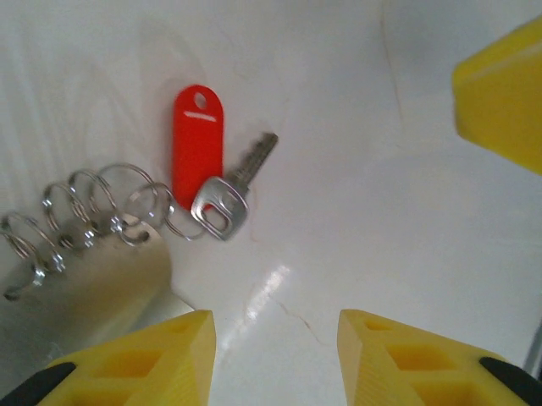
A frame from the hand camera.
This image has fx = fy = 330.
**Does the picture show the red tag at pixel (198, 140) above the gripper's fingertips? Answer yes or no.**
yes

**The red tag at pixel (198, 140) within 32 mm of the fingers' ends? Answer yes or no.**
no

